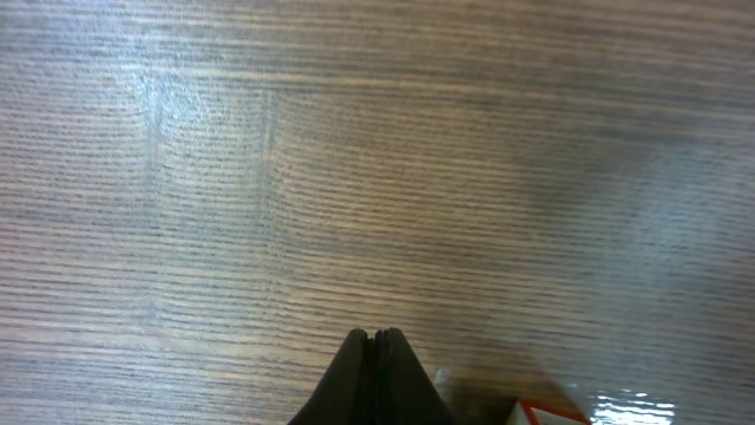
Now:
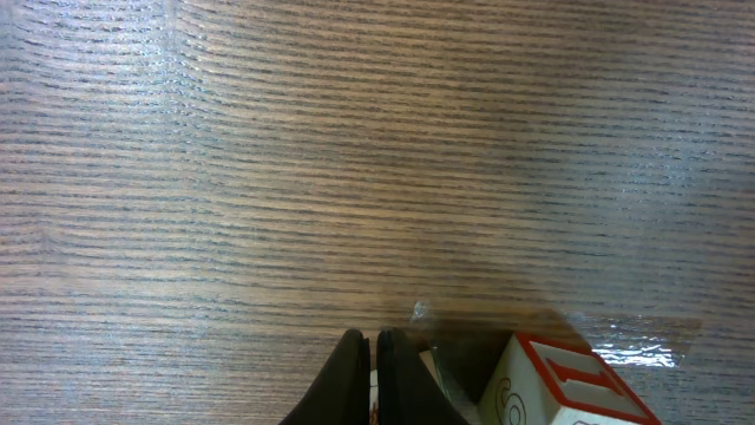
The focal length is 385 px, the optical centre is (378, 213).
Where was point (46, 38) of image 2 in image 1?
[177, 164]
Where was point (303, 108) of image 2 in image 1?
[358, 218]
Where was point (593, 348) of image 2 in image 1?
[586, 416]
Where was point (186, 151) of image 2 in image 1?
[267, 246]
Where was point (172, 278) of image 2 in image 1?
[244, 341]
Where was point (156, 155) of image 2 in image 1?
[243, 247]
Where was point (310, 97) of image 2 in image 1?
[364, 210]
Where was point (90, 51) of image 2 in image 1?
[206, 173]
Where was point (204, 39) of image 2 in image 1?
[289, 168]
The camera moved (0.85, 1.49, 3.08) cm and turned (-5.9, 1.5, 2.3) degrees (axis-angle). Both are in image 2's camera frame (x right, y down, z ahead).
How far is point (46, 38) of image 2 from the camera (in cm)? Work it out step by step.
Same point in image 1: (177, 164)
Lens distortion: small
Corrected for the turn = (177, 164) rotated by (5.9, -1.5, -2.3) degrees = (158, 131)
Parallax in x = 158 - 46 = 112 px
Pixels from centre = 158 - 378 = -220 px
Depth = (focal length * move right - pixels from centre * move ahead) / parallax = (385 * 0.85 - (-220) * 3.08) / 112 = (327.25 - (-677.6)) / 112 = 1004.85 / 112 = 9.0 cm
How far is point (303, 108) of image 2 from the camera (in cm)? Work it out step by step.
Same point in image 1: (358, 218)
Lens distortion: small
Corrected for the turn = (358, 218) rotated by (5.9, -1.5, -2.3) degrees = (347, 179)
Parallax in y = 179 - 108 = 71 px
Pixels from centre = 179 - 213 = -34 px
Depth = (focal length * move down - pixels from centre * move ahead) / parallax = (385 * 1.49 - (-34) * 3.08) / 71 = (573.65 - (-104.72)) / 71 = 678.37 / 71 = 9.6 cm
